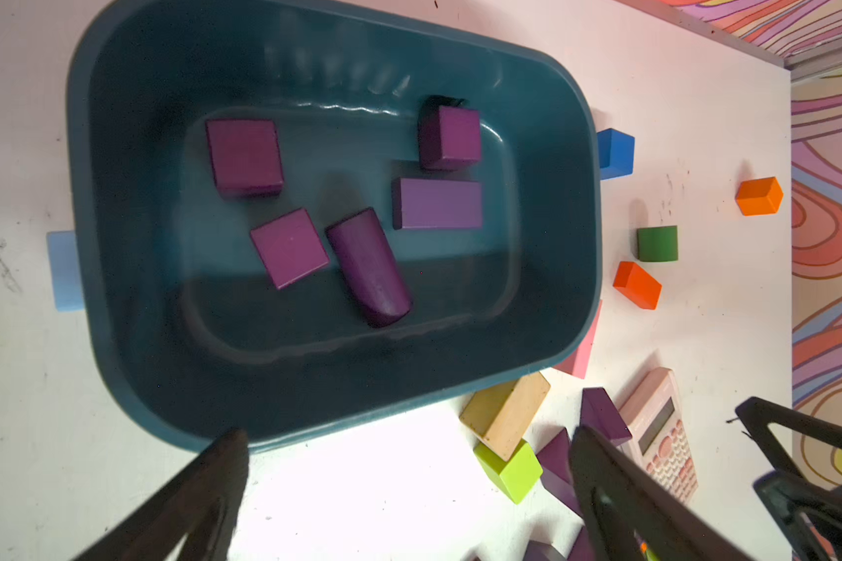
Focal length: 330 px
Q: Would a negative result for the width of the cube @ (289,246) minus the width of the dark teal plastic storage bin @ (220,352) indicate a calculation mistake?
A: No.
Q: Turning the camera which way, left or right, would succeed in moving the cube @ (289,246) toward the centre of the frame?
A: Left.
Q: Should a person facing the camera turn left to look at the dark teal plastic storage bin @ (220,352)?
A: No.
